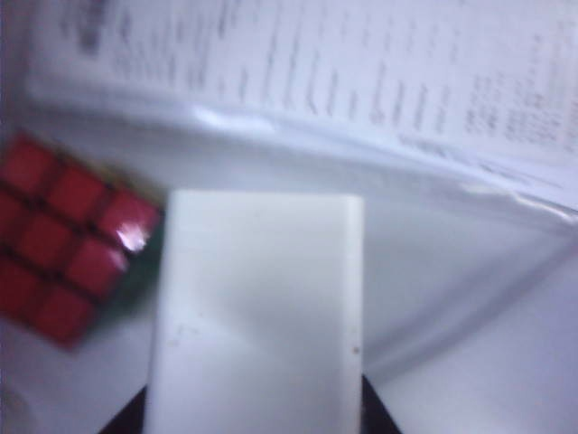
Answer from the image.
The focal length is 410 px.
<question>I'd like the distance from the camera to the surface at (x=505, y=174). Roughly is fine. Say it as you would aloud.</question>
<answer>one hundred ninety-three millimetres</answer>
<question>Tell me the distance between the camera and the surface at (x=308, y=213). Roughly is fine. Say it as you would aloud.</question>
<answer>seventy-nine millimetres</answer>
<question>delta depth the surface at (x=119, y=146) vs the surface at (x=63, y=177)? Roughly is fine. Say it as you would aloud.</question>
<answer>fifty-six millimetres</answer>
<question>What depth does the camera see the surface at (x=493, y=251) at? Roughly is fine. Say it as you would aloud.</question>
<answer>one hundred ninety-six millimetres</answer>
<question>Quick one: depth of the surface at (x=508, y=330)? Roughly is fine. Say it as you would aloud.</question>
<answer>one hundred ninety-six millimetres</answer>
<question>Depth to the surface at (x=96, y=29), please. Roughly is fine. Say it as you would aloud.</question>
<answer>one hundred ninety millimetres</answer>
